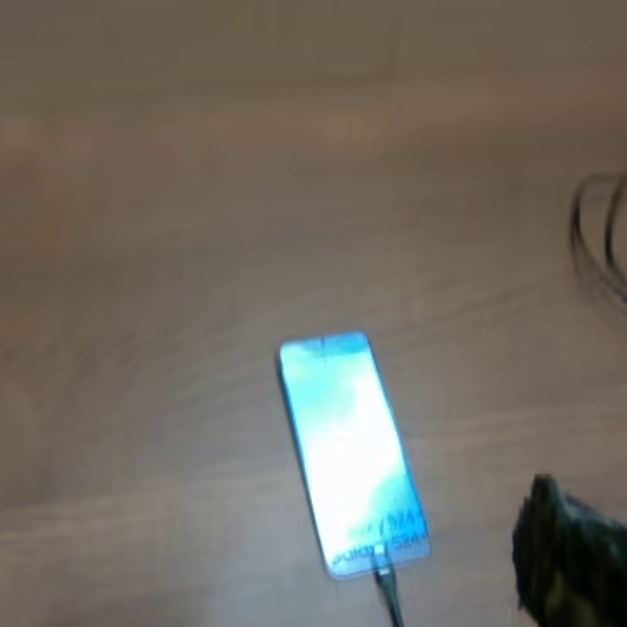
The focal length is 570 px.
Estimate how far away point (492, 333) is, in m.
0.472
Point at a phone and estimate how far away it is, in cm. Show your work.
Position in the image: (366, 505)
Edge pixels: (321, 337), (382, 567)
Size in pixels = √((382 − 321)² + (567 − 337)²) = 238 px
Actual size ≈ 17.1 cm
Distance from the camera = focal length × actual size / size in pixels = 570 × 17.1 / 238 = 41.0 cm
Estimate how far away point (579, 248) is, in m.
0.520
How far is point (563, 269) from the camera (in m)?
0.508
